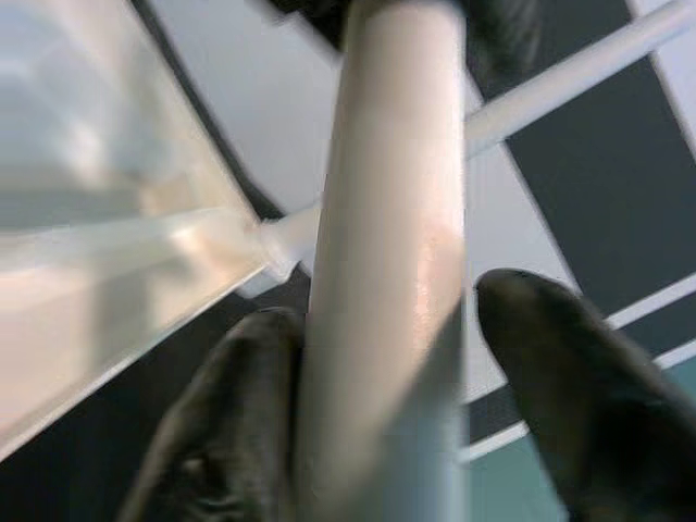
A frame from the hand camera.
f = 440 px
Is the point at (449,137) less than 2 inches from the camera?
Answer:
No.
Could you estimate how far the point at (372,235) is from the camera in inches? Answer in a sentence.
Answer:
The camera is 3.4 inches from the point at (372,235).
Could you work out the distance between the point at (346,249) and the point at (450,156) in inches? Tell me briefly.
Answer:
Straight line: 1.4 inches.
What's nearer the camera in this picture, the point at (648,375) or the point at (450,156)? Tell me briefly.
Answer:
Should be the point at (648,375).
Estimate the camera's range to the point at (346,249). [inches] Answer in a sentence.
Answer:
The point at (346,249) sits about 3.5 inches away.
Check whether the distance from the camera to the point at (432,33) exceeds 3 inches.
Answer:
Yes.
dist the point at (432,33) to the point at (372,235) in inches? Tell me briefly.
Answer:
Somewhere around 2.2 inches.
